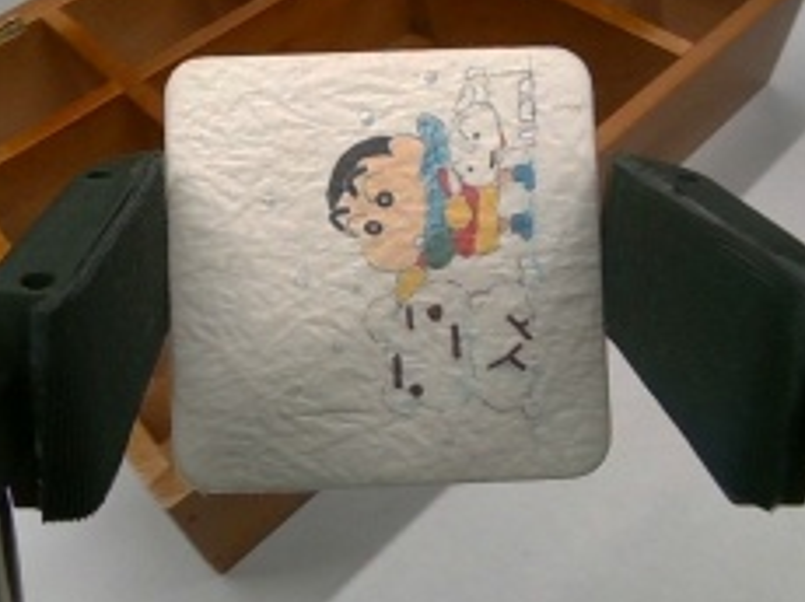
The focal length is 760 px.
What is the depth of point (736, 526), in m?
0.188
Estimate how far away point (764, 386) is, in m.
0.069
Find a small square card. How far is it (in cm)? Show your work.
Position in the image: (383, 176)
Endpoints: (378, 52), (392, 479)
Apparent size = sqrt((392 - 378)^2 + (479 - 52)^2) = 427 px
Physical size ≈ 5.3 cm
Depth = focal length * physical size / apparent size = 760 * 5.3 / 427 = 9.4 cm
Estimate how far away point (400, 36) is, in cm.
32.2
